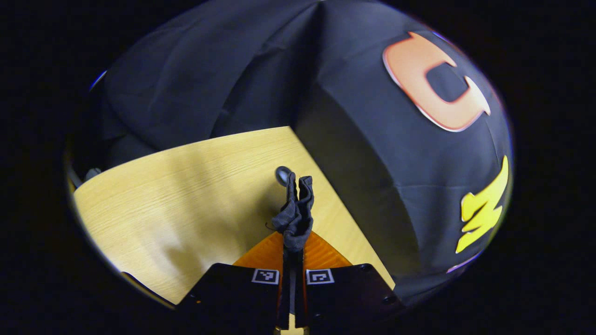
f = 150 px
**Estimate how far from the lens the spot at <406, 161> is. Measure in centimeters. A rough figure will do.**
26 cm

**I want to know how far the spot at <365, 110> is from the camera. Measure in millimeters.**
265 mm

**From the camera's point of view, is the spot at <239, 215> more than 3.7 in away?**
yep

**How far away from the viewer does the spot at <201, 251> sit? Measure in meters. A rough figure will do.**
0.15 m

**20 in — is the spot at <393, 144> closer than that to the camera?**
yep

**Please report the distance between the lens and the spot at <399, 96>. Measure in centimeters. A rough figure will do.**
21 cm

